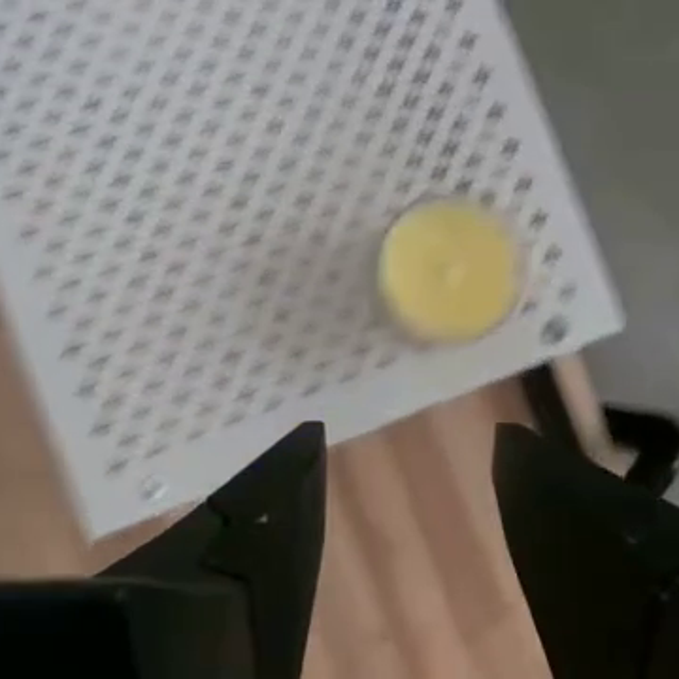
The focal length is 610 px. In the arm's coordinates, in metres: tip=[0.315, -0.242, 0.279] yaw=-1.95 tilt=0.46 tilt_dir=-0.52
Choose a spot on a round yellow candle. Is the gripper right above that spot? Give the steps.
Round yellow candle: at (449, 253)
Going straight down, the gripper lands at: (366, 424)
Gap right in the image ≈ 0.024 m
Gap up in the image ≈ 0.059 m
Image right, in the arm's axes = (cos(yaw), sin(yaw)) = (cos(-1.95), sin(-1.95)) = (-0.370, -0.929)
Image up, in the arm's axes = (-sin(yaw), cos(yaw)) = (0.929, -0.370)
Move = gap right × image right + gap up × image up = 0.024 × (-0.370, -0.929) + 0.059 × (0.929, -0.370) = (0.046, -0.044) m
Target = tip + move = (0.315, -0.242) + (0.046, -0.044) = (0.361, -0.286) m
Distance to move = √(0.046² + (-0.044)²) = 0.064 m
Lined up (within 0.02 m)? 0.064 ≥ 0.02, so no
